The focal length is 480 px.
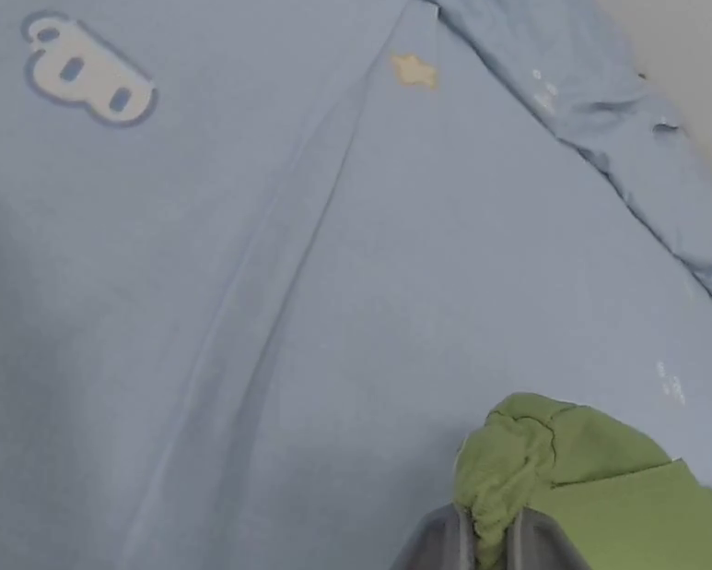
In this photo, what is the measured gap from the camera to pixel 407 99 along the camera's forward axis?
257 mm

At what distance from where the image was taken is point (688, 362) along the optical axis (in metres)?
0.364

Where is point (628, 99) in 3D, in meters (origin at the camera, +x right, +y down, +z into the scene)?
(0.298, -0.213, 0.454)

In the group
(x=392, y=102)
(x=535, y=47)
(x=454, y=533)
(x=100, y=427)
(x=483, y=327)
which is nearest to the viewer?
(x=454, y=533)

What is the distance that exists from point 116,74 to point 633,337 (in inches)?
13.48

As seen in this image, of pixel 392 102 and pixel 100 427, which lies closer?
pixel 100 427

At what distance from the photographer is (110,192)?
0.136m

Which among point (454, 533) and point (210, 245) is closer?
point (454, 533)

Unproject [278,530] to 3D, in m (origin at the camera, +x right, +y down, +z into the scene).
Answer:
(-0.023, 0.064, 0.122)

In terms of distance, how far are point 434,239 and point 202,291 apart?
113 mm

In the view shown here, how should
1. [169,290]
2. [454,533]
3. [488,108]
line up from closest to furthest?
[454,533] → [169,290] → [488,108]

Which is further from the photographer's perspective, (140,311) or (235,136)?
(235,136)

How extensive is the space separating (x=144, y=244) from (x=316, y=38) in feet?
0.496

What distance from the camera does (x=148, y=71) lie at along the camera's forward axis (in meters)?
0.160

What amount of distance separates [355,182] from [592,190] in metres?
0.288

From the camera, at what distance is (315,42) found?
0.744 ft

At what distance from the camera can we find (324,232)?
179 millimetres

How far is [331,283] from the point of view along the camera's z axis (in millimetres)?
170

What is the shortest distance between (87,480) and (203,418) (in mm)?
33

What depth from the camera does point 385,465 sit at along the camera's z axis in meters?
0.150

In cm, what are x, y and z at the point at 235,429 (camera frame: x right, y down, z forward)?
(-3.3, 3.8, 12.9)

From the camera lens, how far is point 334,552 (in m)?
0.127

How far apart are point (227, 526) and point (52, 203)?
0.095m
